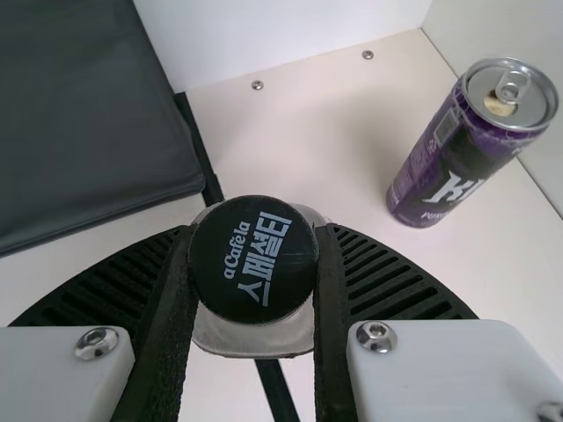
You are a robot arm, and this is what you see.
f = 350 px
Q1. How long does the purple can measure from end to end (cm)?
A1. 15.7

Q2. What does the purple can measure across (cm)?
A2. 5.4

